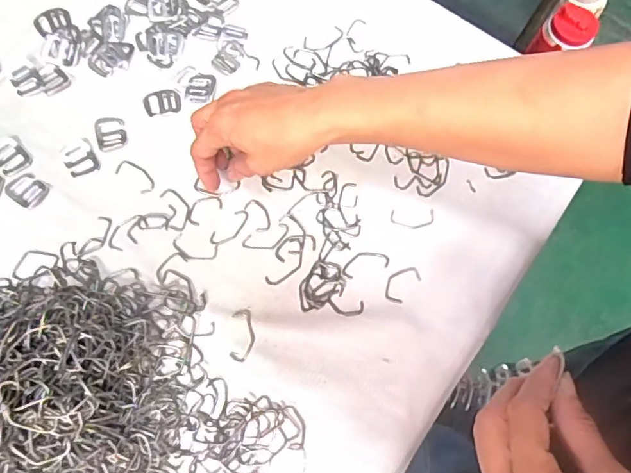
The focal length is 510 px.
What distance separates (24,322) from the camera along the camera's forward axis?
0.376m

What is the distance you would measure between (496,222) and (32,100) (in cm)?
43.2

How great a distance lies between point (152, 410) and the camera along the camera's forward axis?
1.255 ft

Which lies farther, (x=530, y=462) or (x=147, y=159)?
(x=147, y=159)

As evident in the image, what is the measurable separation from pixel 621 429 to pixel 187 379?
301mm

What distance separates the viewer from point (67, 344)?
1.174ft

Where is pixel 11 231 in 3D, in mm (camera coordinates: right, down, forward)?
(-256, -5, 429)

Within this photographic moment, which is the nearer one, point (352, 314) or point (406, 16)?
point (352, 314)

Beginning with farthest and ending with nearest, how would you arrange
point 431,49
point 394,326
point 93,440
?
point 431,49 → point 394,326 → point 93,440

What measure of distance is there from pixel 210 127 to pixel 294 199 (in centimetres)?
10.5

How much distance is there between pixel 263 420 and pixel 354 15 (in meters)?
0.386

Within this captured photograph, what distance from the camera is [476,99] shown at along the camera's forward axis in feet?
0.992

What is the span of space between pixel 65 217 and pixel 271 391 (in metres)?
0.228

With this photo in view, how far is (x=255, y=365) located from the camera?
40.3 centimetres

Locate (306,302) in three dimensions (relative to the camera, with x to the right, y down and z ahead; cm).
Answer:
(-0.8, 5.4, 41.8)

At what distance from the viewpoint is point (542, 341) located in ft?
4.006

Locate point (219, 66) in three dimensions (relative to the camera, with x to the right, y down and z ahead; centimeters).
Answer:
(-9.1, -16.1, 48.3)

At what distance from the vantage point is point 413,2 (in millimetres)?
517

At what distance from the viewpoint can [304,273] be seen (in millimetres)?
427

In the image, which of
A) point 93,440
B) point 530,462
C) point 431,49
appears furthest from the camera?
point 431,49

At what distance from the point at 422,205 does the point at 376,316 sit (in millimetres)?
108

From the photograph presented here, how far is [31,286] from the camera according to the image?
1.346 ft

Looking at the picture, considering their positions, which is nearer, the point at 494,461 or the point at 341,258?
the point at 494,461
